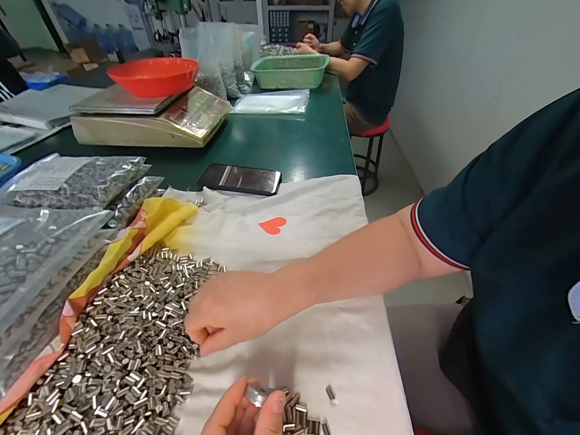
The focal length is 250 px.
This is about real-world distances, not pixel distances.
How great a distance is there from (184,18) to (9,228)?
1.32m

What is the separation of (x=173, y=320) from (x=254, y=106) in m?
0.71

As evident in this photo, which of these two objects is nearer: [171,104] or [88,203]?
[88,203]

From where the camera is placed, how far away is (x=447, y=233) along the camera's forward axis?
26.7cm

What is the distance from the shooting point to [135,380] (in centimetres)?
24.5

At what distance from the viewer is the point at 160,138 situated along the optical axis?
0.60m

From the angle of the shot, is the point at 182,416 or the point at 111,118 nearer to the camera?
the point at 182,416

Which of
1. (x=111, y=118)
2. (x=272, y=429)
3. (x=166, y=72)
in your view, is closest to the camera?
(x=272, y=429)

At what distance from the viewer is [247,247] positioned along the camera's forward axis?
388 millimetres

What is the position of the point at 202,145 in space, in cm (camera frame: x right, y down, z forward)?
(-21.3, -17.5, 60.0)

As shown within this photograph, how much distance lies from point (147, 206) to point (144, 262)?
0.327 feet

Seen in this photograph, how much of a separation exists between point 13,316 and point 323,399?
0.31m

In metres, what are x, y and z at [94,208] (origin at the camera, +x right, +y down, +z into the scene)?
(-0.271, -0.013, 0.343)

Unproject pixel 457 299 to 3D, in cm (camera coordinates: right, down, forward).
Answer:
(34.4, 16.9, 50.9)

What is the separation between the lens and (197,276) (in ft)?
1.15

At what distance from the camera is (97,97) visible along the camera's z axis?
572mm

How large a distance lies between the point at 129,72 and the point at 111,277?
55.2cm

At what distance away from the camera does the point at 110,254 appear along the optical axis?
0.33m

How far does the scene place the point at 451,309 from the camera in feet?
1.52

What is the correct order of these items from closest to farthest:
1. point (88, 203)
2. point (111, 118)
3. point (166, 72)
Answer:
1. point (88, 203)
2. point (111, 118)
3. point (166, 72)

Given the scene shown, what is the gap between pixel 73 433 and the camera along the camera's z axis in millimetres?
211

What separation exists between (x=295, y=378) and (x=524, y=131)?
0.31 metres

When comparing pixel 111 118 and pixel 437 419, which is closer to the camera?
pixel 437 419
